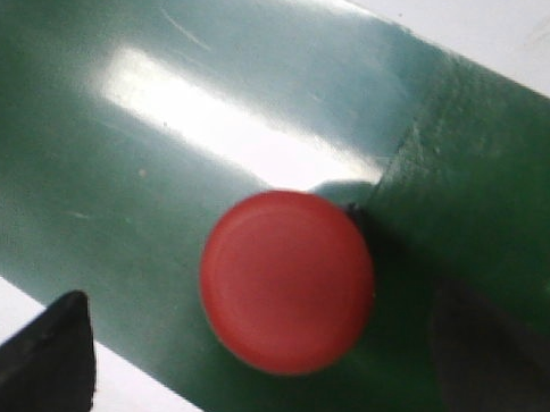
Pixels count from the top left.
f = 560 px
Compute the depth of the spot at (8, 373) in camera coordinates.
Roughly 3.2 inches
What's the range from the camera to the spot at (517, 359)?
Roughly 3.4 inches
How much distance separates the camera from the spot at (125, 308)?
Roughly 8.0 inches
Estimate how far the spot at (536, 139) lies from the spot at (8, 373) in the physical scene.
Roughly 6.5 inches
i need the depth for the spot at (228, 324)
Roughly 5.2 inches
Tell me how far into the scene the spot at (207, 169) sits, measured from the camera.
Roughly 7.8 inches
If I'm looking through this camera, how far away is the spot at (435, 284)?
Roughly 7.4 inches
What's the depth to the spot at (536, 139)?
Roughly 7.2 inches
